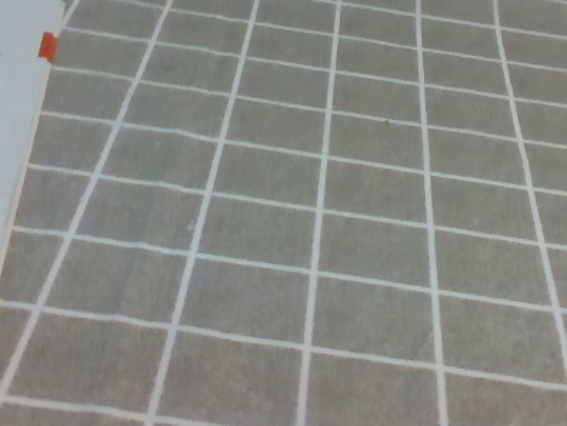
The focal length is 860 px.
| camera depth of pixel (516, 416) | 30.8 cm |
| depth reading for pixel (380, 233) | 36.9 cm |
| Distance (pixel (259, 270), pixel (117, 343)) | 6.5 cm |
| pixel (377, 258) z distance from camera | 35.7 cm |
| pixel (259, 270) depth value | 34.0 cm |
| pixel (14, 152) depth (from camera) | 37.0 cm |
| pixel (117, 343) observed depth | 30.2 cm |
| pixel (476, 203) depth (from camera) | 39.5 cm |
